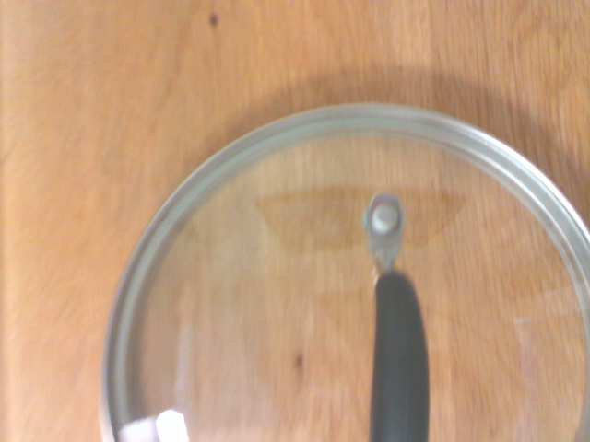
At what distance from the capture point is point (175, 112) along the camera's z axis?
196 millimetres

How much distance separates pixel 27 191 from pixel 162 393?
8.3 cm

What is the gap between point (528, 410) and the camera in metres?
0.191

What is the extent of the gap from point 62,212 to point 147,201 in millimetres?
29

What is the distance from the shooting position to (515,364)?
7.55 inches

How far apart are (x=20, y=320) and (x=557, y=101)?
20.1cm

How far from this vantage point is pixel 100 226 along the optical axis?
0.633 feet

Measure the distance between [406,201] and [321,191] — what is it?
30mm

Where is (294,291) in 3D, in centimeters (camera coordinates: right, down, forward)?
(-0.1, 2.6, 19.2)

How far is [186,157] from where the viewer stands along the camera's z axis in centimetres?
19.5

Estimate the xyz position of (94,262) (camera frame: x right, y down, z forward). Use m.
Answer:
(-0.069, 0.016, 0.192)

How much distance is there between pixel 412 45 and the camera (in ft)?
0.672

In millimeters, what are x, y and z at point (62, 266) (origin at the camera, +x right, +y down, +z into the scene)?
(-80, 17, 192)

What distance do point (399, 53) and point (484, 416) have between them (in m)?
0.131

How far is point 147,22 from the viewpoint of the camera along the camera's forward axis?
198 millimetres

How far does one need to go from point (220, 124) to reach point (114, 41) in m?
0.047

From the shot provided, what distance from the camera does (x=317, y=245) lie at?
193 millimetres

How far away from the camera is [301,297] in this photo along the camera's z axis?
192 millimetres
